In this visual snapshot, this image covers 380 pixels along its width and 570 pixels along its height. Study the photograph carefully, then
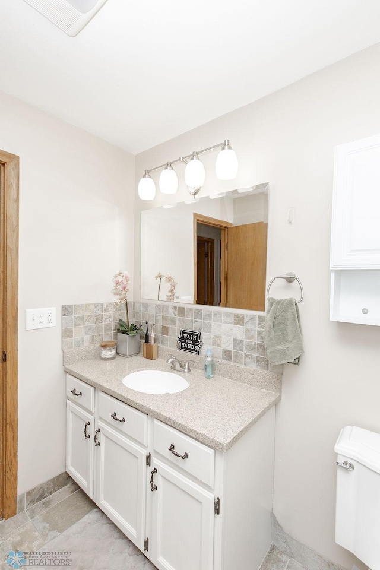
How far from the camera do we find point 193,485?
105cm

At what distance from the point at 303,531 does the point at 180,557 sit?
0.62 m

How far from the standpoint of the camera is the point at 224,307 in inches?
62.6

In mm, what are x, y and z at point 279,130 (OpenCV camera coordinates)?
(453, -776, 1367)

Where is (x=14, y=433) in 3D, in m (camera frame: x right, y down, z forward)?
(-0.99, 0.83, 1.53)

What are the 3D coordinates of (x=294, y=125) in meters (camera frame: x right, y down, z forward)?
(0.51, -0.77, 1.32)

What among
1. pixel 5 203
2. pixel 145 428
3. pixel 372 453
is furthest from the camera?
pixel 5 203

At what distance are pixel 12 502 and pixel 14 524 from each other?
0.35 ft

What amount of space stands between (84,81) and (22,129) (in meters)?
0.48

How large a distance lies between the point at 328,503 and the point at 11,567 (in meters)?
1.49

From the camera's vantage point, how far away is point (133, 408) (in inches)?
50.9

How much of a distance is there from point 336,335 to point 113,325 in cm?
147

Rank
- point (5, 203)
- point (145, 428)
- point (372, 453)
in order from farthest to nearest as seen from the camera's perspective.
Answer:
point (5, 203) → point (145, 428) → point (372, 453)

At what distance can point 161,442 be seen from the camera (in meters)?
1.17

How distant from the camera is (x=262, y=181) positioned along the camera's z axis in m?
1.43

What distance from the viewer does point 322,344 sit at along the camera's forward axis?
4.10ft

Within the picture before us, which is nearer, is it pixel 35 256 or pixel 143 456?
pixel 143 456

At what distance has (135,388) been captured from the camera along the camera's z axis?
159 centimetres

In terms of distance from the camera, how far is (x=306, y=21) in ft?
3.34

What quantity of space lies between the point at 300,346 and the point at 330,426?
38 centimetres

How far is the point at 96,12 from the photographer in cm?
96

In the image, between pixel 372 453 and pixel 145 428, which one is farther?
pixel 145 428
